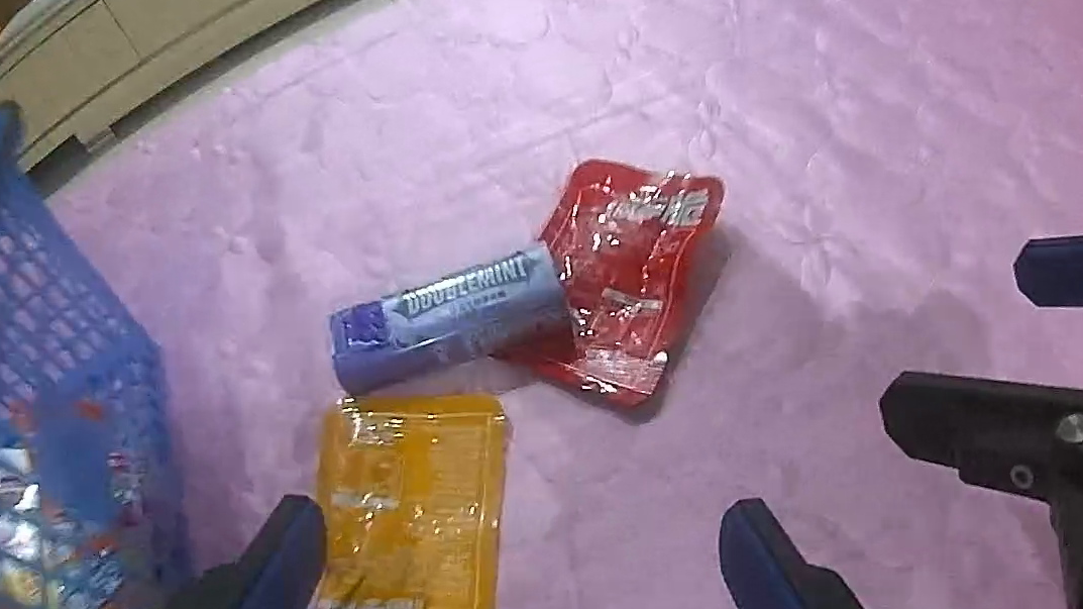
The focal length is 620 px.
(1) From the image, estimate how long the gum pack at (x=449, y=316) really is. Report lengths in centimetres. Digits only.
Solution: 7.3
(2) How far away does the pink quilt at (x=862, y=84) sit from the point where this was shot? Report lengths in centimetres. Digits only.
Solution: 22.6
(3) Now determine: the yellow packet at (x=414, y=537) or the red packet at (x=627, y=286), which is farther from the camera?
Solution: red packet
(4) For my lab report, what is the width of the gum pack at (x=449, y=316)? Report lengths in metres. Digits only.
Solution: 0.026
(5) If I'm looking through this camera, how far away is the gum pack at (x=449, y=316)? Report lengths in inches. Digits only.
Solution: 7.2
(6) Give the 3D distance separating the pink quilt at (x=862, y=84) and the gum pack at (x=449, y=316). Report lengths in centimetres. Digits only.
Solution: 20.6
